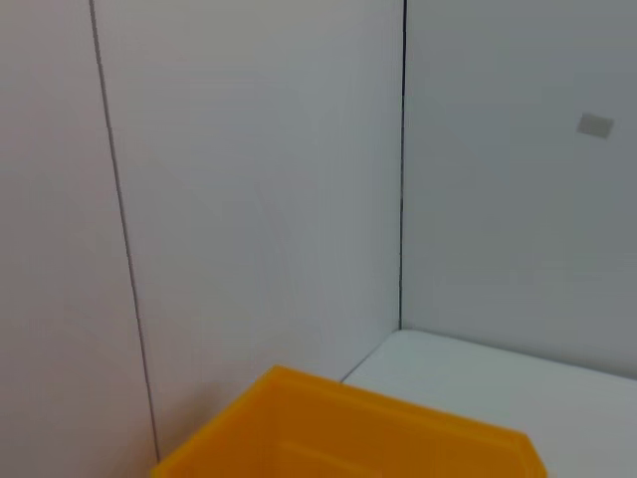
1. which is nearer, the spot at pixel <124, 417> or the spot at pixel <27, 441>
the spot at pixel <27, 441>
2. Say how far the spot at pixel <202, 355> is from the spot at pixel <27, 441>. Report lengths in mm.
about 135 millimetres
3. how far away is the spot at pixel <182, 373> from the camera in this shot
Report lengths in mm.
about 426 millimetres
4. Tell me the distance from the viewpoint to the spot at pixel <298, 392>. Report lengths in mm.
about 431 millimetres
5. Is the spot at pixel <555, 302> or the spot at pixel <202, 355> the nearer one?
the spot at pixel <202, 355>
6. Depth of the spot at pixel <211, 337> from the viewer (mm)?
about 446 millimetres
